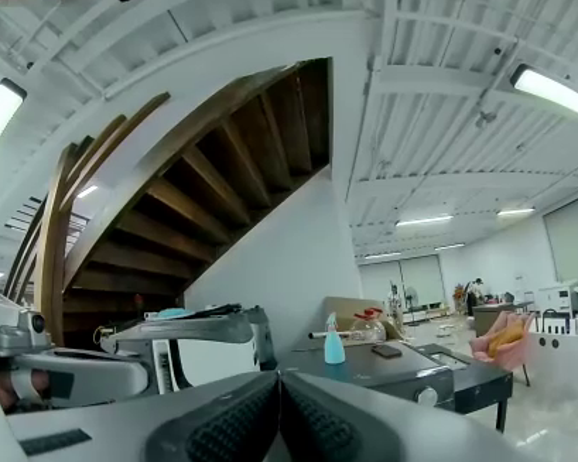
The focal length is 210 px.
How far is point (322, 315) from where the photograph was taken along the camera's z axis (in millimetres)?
2055

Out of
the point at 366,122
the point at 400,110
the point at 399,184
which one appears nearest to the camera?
the point at 366,122

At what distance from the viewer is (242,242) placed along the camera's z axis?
91.84 inches

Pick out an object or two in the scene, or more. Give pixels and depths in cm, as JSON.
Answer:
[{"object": "machine", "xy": [392, 368], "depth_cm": 59.6}]

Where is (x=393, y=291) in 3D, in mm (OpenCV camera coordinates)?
(2792, 1546, 5109)

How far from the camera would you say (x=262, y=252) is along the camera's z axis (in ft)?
7.522

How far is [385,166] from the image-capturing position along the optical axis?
291.6 centimetres

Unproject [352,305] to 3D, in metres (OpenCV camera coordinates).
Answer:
(0.658, 0.754, 2.017)

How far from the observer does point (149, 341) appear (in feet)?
2.329

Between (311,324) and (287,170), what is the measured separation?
1617 mm

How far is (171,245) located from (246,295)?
0.954m

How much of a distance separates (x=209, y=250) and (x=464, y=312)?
637.3 centimetres

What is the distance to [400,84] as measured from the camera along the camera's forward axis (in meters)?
1.374

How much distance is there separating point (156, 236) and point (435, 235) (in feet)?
19.695

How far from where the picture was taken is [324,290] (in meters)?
2.182

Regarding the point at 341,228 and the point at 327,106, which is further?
the point at 341,228

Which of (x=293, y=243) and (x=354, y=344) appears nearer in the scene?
(x=354, y=344)

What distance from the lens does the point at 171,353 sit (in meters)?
0.700
